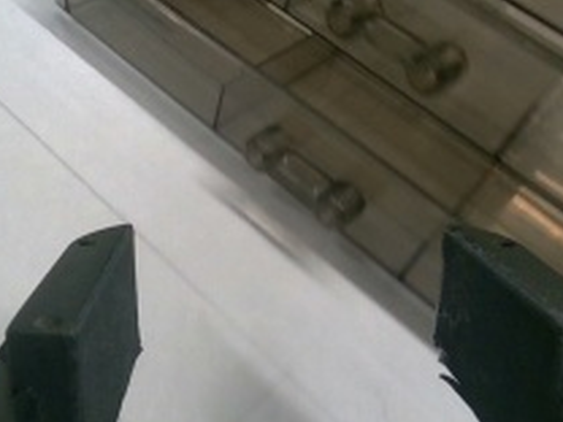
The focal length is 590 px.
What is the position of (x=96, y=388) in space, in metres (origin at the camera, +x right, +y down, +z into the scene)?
(-0.024, 0.023, 0.073)

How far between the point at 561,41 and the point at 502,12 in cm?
1.4

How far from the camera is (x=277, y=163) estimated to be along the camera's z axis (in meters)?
0.161

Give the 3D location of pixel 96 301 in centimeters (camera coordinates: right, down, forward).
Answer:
(-2.4, 1.2, 7.4)

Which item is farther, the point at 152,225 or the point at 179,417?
the point at 152,225

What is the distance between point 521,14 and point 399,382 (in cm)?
9.0

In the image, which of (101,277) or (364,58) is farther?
(364,58)

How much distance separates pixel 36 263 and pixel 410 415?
0.100 metres

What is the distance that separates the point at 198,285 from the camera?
5.99 inches

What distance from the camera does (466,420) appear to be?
14.8cm

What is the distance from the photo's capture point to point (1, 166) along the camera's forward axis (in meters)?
0.160

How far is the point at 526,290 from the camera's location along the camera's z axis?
0.079 m

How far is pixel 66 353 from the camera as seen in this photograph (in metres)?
0.066

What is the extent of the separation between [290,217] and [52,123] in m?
0.077

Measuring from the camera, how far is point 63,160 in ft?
0.545

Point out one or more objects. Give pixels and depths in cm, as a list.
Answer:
- organizer (477, 87): 14.6 cm

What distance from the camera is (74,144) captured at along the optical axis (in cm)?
17.1

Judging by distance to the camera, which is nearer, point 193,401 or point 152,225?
point 193,401
